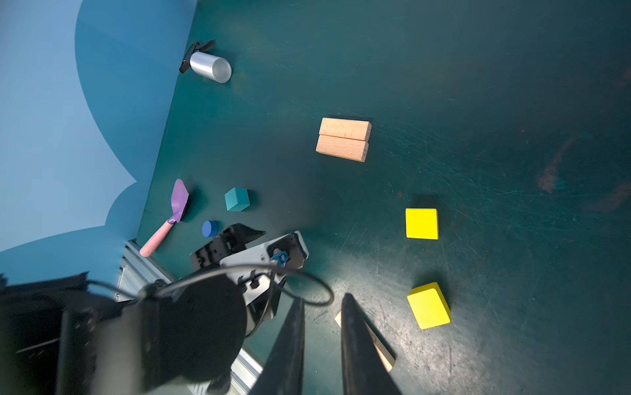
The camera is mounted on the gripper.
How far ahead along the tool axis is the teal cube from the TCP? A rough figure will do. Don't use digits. eleven inches
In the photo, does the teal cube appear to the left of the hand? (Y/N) Y
